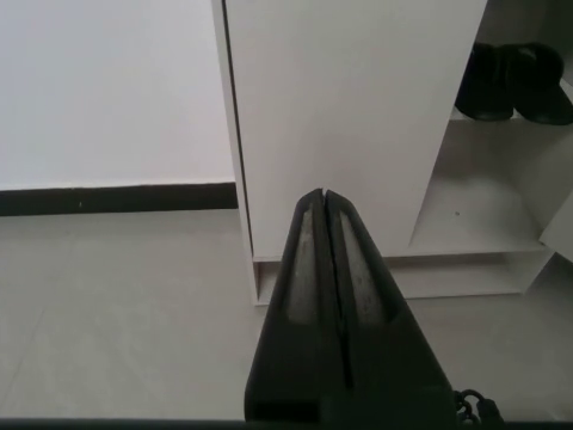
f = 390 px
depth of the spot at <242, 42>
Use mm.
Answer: 346 mm
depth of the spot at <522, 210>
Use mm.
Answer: 647 mm
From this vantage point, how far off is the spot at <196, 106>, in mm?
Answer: 681 mm
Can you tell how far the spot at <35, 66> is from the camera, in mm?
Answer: 621 mm
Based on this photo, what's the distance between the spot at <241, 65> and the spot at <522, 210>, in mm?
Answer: 537 mm
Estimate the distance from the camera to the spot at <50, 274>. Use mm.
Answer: 730 mm
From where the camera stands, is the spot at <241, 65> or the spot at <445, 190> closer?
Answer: the spot at <241, 65>
